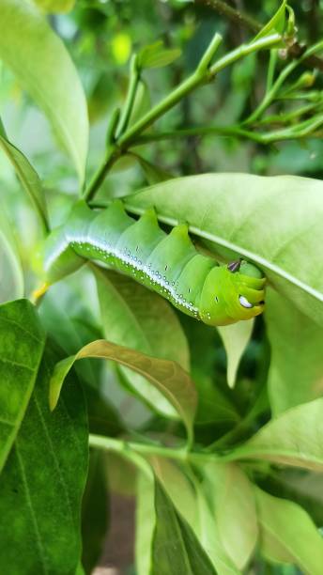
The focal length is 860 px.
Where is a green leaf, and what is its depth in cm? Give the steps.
Position in the image: (142, 329)
Endpoints: (100, 269), (176, 415)
Apparent size = √((176 − 100)² + (415 − 269)²) = 165 px
Physical size ≈ 5.4 cm
Depth = focal length × physical size ÷ apparent size = 860 × 5.4 ÷ 165 = 28.1 cm
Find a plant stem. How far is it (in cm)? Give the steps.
Position in the image: (174, 100)
Endpoints: (84, 195), (277, 34)
Apparent size = √((277 − 84)² + (195 − 34)²) = 251 px
Physical size ≈ 7.2 cm
Depth = focal length × physical size ÷ apparent size = 860 × 7.2 ÷ 251 = 24.7 cm
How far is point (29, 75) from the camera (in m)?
0.27
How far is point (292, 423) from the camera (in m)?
0.25
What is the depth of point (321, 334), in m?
0.28
